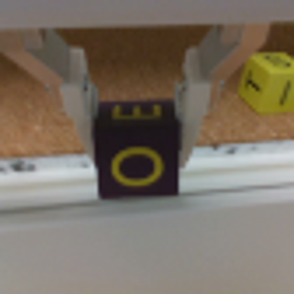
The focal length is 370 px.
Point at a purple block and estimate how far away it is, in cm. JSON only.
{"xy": [138, 145], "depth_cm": 16.0}
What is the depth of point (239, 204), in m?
0.216
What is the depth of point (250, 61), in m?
0.283
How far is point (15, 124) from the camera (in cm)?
24.2
